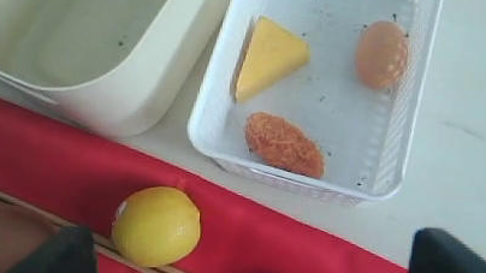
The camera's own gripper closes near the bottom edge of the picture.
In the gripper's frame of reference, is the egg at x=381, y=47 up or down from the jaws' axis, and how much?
The gripper should go 4.6 centimeters down.
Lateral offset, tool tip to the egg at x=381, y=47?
That's 10.5 centimeters to the right.
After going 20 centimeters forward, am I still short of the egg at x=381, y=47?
yes
